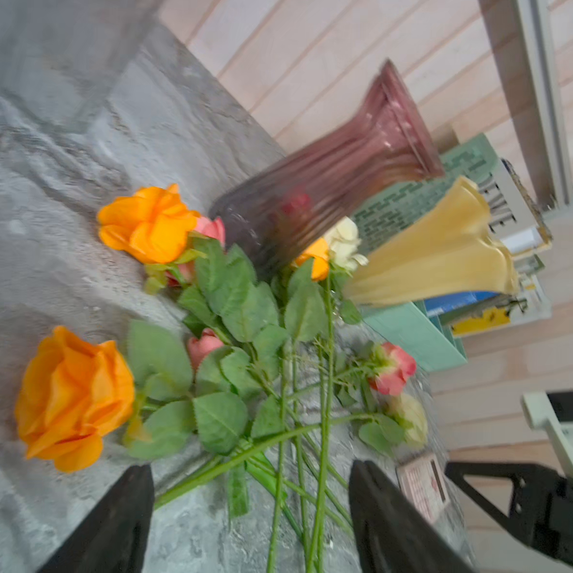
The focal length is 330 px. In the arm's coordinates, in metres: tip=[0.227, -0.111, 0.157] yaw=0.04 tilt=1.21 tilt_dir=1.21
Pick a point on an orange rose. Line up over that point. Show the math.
Orange rose: at (77, 386)
Where the gripper would land: (66, 493)
Gap right in the picture ≈ -0.024 m (measured parallel to the ground, though from here the point appears right of the landing spot)
Gap up in the picture ≈ 0.041 m
Picture right, in the arm's axes = (cos(yaw), sin(yaw)) = (cos(0.04), sin(0.04)) = (0.999, 0.040)
Picture up, in the arm's axes = (-sin(yaw), cos(yaw)) = (-0.040, 0.999)
Move = gap right * picture right + gap up * picture up = -0.024 * (0.999, 0.040) + 0.041 * (-0.040, 0.999) = (-0.026, 0.040) m
Goal = tip + move = (0.227, -0.111) + (-0.026, 0.040) = (0.201, -0.071) m
Length of the move = sqrt((-0.026)^2 + 0.040^2) = 0.048 m
Lined up to begin with (within 0.02 m)? 0.048 >= 0.02, so no
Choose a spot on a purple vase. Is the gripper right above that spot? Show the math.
Purple vase: at (280, 211)
Where the gripper would land: (66, 493)
Gap right in the picture ≈ 0.100 m
Gap up in the picture ≈ 0.214 m
Picture right, in the arm's axes = (cos(yaw), sin(yaw)) = (cos(0.04), sin(0.04)) = (0.999, 0.040)
Picture up, in the arm's axes = (-sin(yaw), cos(yaw)) = (-0.040, 0.999)
Move = gap right * picture right + gap up * picture up = 0.100 * (0.999, 0.040) + 0.214 * (-0.040, 0.999) = (0.091, 0.218) m
Goal = tip + move = (0.227, -0.111) + (0.091, 0.218) = (0.318, 0.107) m
Length of the move = sqrt(0.091^2 + 0.218^2) = 0.236 m
Lined up (within 0.02 m)? 0.236 >= 0.02, so no
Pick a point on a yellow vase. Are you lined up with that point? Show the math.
Yellow vase: at (444, 257)
Where the gripper would land: (66, 493)
Gap right in the picture ≈ 0.293 m
Gap up in the picture ≈ 0.221 m
Picture right, in the arm's axes = (cos(yaw), sin(yaw)) = (cos(0.04), sin(0.04)) = (0.999, 0.040)
Picture up, in the arm's axes = (-sin(yaw), cos(yaw)) = (-0.040, 0.999)
Move = gap right * picture right + gap up * picture up = 0.293 * (0.999, 0.040) + 0.221 * (-0.040, 0.999) = (0.284, 0.232) m
Goal = tip + move = (0.227, -0.111) + (0.284, 0.232) = (0.511, 0.121) m
Length of the move = sqrt(0.284^2 + 0.232^2) = 0.367 m
Lined up (within 0.02 m)? 0.367 >= 0.02, so no
